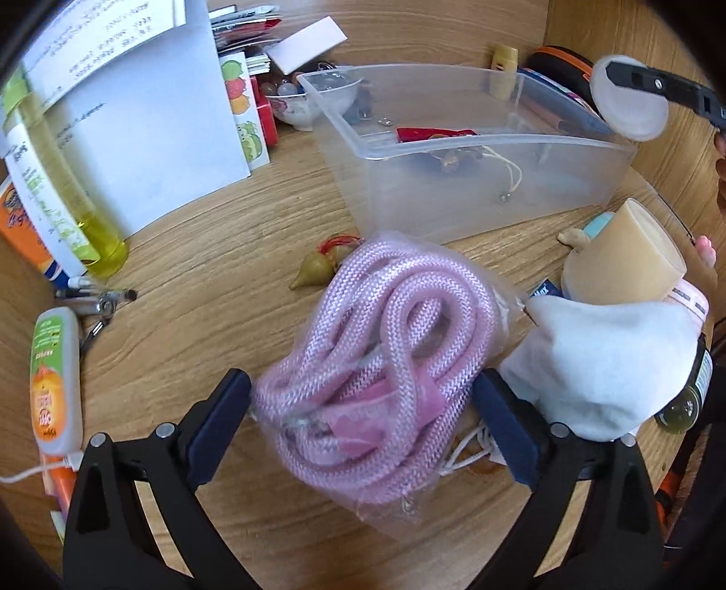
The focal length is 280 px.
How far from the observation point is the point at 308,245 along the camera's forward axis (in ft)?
0.543

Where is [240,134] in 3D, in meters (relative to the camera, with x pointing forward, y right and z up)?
(0.186, -0.100, 0.130)

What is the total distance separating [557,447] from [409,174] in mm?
116

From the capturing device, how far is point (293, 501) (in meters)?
0.091

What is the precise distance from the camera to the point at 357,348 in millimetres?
106

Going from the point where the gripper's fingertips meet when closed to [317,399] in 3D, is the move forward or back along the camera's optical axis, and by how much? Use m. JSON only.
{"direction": "back", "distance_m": 0.033}

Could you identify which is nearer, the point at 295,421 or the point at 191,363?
the point at 295,421

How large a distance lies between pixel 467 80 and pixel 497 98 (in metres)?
0.050

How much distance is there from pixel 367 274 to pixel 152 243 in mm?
185

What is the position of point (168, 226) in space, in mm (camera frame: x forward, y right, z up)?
(186, -161, 56)

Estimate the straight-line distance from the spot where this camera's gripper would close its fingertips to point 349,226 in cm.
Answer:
8.8

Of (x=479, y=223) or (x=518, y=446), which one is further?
(x=479, y=223)

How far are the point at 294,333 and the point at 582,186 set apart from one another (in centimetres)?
23.7

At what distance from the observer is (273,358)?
0.127 m

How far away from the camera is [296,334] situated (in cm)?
13.4

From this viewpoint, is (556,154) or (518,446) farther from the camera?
(556,154)

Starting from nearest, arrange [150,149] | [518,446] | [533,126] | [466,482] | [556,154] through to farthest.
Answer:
[518,446] → [466,482] → [556,154] → [150,149] → [533,126]

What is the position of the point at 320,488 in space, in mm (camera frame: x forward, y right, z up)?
(86, -16, -73)

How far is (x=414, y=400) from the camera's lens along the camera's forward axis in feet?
0.305

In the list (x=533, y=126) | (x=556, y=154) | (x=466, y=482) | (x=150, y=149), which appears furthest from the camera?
(x=533, y=126)

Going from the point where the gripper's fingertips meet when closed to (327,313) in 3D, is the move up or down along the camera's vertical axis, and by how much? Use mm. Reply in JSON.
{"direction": "up", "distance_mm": 27}

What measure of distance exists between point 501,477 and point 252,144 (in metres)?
0.280

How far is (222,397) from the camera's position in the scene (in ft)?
0.274

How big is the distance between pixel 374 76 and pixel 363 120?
0.177ft

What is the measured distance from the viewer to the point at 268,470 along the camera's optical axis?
0.098 meters

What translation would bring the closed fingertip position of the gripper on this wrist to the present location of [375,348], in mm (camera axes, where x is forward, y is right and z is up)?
(-25, 5, 14)

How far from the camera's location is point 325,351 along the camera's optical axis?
4.22 inches
